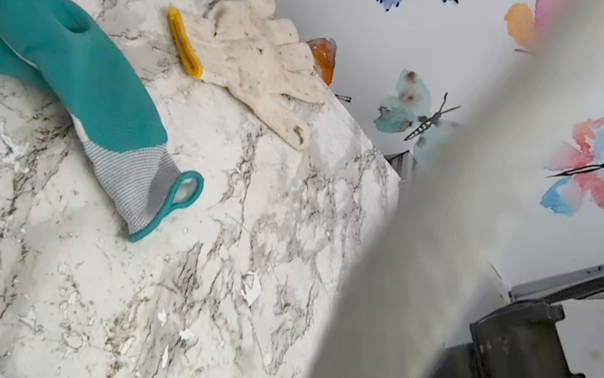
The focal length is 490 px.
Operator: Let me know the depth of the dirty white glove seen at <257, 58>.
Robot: Around 0.471 meters
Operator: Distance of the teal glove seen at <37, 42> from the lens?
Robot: Around 0.256 meters
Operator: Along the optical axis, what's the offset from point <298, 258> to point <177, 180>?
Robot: Around -0.106 meters
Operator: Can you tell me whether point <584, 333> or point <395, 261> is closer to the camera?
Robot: Point <395, 261>
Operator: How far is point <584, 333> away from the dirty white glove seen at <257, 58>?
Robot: Around 0.339 meters
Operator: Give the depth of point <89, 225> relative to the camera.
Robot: Around 0.286 meters
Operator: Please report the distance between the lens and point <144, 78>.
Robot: Around 0.360 meters
